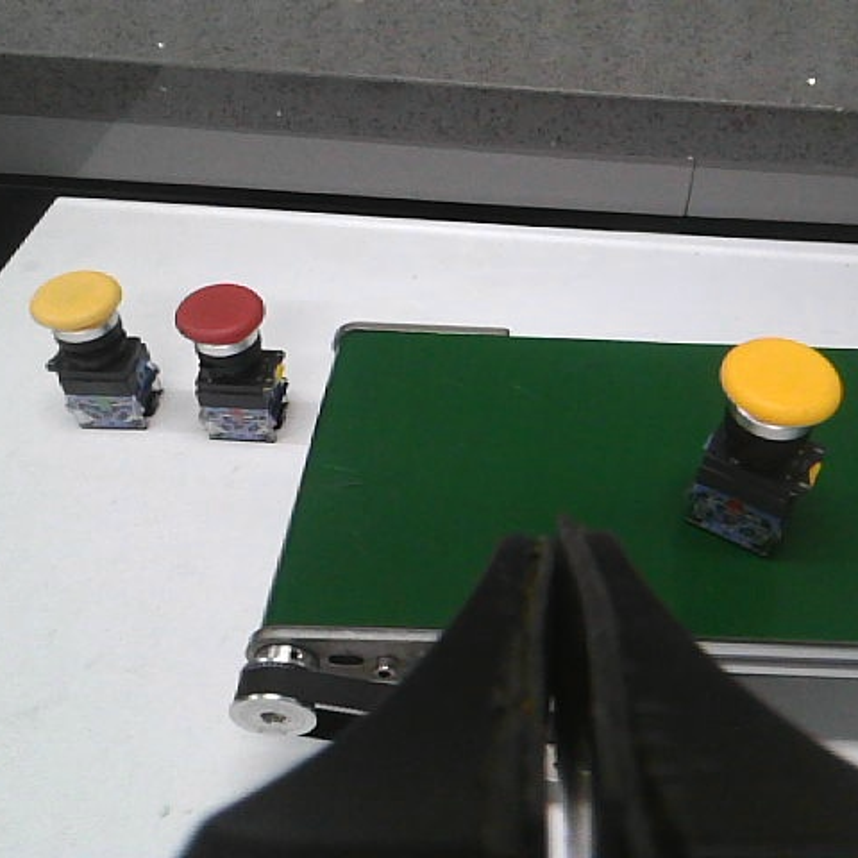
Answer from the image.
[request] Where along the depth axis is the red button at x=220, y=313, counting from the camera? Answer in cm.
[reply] 39.7
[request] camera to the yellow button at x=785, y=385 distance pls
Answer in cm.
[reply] 28.3
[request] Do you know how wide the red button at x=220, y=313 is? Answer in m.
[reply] 0.038
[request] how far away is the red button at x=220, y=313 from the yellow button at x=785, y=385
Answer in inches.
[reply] 10.0
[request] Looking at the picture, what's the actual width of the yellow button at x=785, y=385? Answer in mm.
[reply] 38
